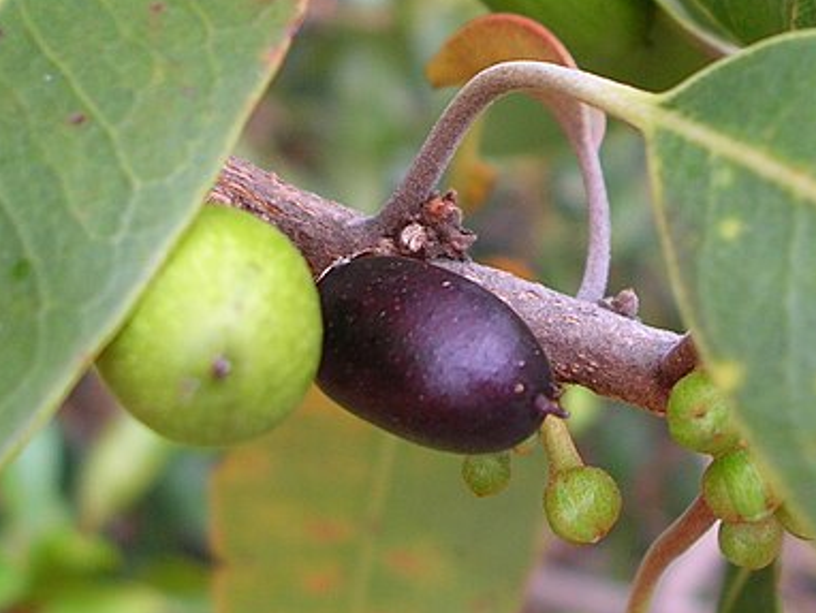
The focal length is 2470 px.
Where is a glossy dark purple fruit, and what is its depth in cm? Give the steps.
Position in the image: (430, 357)
Endpoints: (321, 295), (543, 417)
Apparent size = √((543 - 321)² + (417 - 295)²) = 253 px
True size ≈ 1.4 cm
Distance from the camera = focal length × true size / apparent size = 2470 × 1.4 / 253 = 13.7 cm
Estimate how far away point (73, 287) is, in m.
0.121
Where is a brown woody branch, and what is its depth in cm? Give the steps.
Position in the image: (545, 310)
Endpoints: (221, 178), (673, 379)
Apparent size = √((673 - 221)² + (379 - 178)²) = 495 px
True size ≈ 3.0 cm
Distance from the camera = focal length × true size / apparent size = 2470 × 3.0 / 495 = 15.0 cm
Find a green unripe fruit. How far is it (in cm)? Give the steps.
Position in the image: (218, 334)
Endpoints: (165, 436), (276, 229)
Apparent size = √((276 - 165)² + (436 - 229)²) = 235 px
True size ≈ 1.2 cm
Distance from the camera = focal length × true size / apparent size = 2470 × 1.2 / 235 = 12.6 cm
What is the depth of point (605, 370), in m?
0.147
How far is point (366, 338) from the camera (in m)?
0.138
